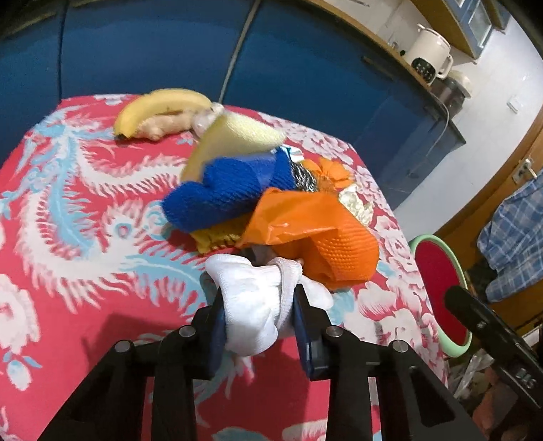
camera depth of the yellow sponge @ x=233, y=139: 13.2 cm
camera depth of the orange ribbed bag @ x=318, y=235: 12.2 cm
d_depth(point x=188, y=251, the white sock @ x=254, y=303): 5.7 cm
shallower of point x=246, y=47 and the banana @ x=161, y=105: The banana @ x=161, y=105
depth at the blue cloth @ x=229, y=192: 10.9 cm
